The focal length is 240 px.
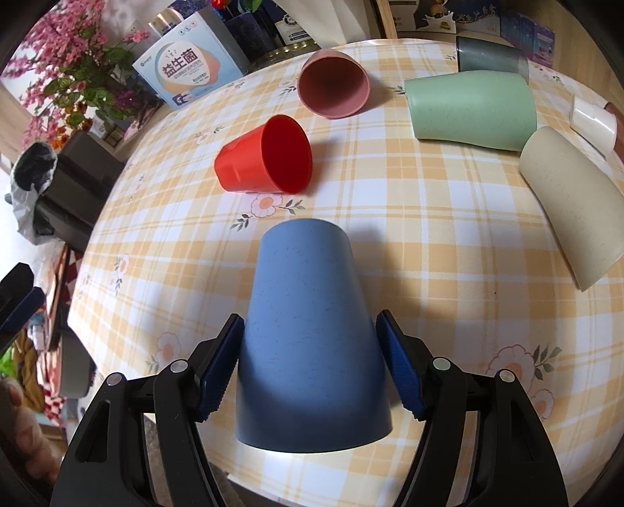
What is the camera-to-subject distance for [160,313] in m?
0.21

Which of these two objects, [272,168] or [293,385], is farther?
[272,168]

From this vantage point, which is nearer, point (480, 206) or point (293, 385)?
point (293, 385)

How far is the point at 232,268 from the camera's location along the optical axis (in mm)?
193

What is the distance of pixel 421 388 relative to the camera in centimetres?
6.3

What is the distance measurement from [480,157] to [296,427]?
0.733ft

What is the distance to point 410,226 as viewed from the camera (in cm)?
15.3

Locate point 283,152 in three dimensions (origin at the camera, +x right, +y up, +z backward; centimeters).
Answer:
(-1.9, 8.4, -17.7)

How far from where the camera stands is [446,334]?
120 mm

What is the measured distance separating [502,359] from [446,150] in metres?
0.17

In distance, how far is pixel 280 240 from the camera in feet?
0.39

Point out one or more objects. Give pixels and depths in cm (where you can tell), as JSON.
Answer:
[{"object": "cream cup", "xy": [573, 203]}, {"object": "table", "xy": [449, 242], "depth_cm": 14.0}, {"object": "pink cup", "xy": [334, 84], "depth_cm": 22.8}, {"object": "green cup", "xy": [472, 109], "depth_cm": 11.9}, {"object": "red cup", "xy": [265, 160], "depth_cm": 15.4}, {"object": "blue cup", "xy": [308, 332], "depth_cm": 8.4}]

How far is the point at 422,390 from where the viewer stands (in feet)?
0.21

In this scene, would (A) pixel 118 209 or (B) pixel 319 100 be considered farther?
(A) pixel 118 209

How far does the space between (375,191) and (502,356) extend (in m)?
0.15

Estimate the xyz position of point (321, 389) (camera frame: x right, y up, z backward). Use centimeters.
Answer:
(0.5, -4.3, -7.2)

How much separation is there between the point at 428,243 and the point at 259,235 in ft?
0.43

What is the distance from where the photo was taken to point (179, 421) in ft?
0.15
